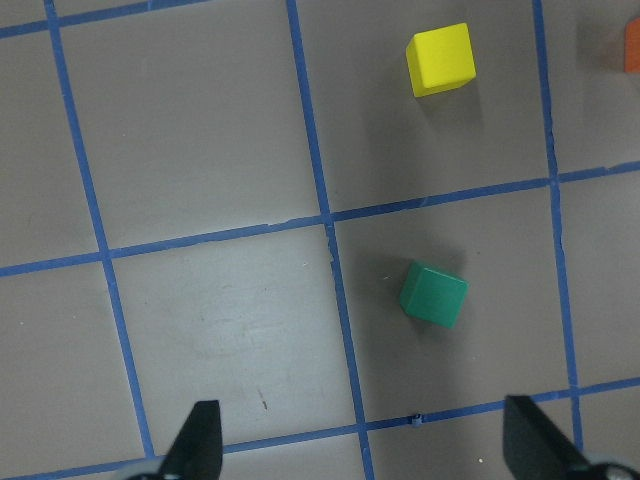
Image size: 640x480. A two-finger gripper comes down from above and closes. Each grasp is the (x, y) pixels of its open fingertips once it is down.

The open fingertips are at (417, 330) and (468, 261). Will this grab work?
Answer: Yes

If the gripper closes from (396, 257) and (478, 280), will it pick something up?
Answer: Yes

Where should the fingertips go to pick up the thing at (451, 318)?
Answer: [[394, 275], [464, 304]]

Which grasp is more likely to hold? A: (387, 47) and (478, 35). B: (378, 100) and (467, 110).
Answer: A

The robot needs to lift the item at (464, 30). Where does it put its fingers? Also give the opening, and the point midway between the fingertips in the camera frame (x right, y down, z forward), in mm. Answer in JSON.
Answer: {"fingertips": [[390, 55], [480, 60]], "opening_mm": 88, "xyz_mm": [109, -178, 449]}

